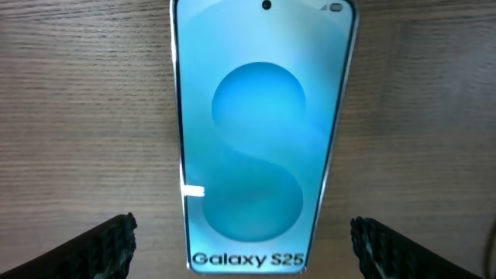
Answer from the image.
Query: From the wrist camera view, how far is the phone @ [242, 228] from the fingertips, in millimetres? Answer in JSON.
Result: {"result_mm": 39}
